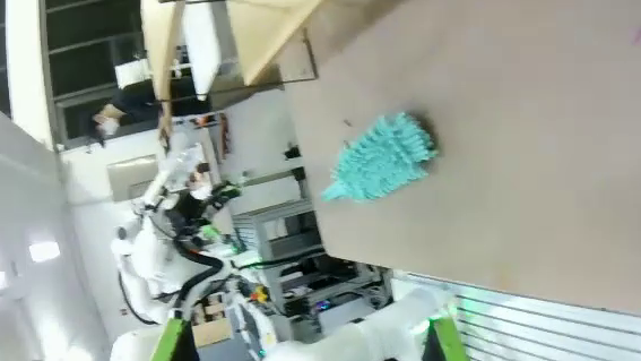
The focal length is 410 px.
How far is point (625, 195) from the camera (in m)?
0.32
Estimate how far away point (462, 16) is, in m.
0.45
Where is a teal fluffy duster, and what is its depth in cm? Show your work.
Location: (384, 160)
Endpoints: (362, 136), (389, 192)
Apparent span = √((389 - 362)² + (192 - 136)²) = 62 px
Physical span ≈ 10.6 cm
Depth = focal length × physical span / apparent span = 410 × 10.6 / 62 = 70.1 cm
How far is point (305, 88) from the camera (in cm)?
91.3
